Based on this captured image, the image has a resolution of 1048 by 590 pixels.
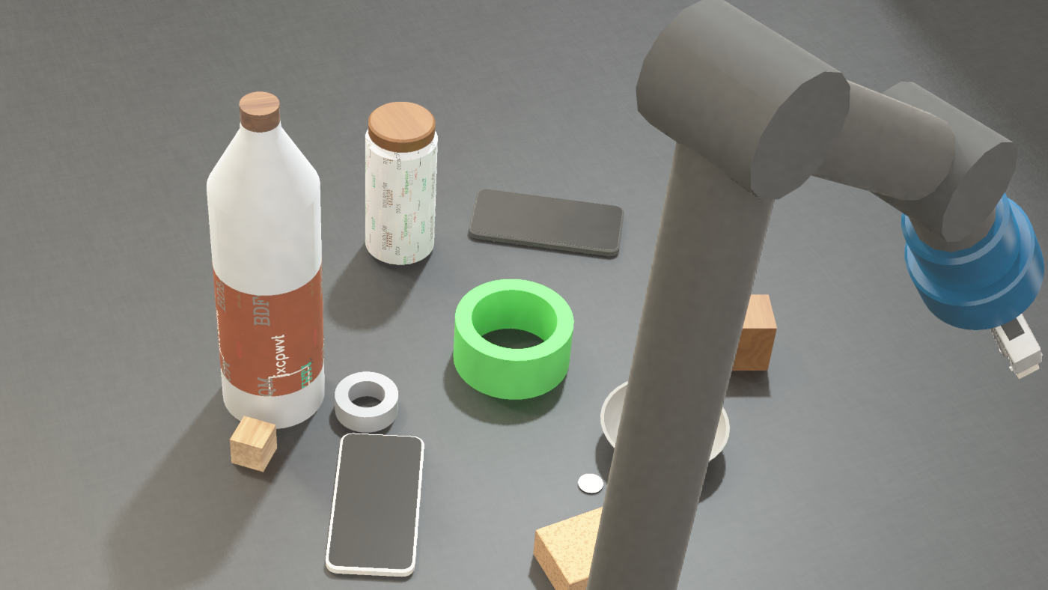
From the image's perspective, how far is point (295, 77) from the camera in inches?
73.82

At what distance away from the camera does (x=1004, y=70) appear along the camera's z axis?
196.7 centimetres

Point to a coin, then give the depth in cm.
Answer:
(590, 484), 147.4 cm

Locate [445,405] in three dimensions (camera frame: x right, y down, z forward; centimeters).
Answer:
(-6.8, 9.6, 153.4)

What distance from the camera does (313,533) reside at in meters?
1.420

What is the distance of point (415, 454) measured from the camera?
1.478m

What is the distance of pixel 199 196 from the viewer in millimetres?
1721

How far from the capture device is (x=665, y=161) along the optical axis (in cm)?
180.7

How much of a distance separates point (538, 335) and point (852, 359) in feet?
0.944

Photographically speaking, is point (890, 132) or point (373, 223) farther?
point (373, 223)

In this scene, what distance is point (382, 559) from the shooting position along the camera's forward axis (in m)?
1.394

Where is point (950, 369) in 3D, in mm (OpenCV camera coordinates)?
(389, 68, 1606)

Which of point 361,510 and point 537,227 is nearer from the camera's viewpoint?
point 361,510

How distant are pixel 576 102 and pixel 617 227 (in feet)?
0.708

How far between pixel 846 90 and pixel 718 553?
70.8 cm

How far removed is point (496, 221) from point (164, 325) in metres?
0.336

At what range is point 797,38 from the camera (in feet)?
6.523

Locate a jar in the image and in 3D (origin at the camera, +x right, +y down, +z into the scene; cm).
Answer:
(400, 183), at (-11.1, -10.1, 159.0)

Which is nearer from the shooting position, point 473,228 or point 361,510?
point 361,510
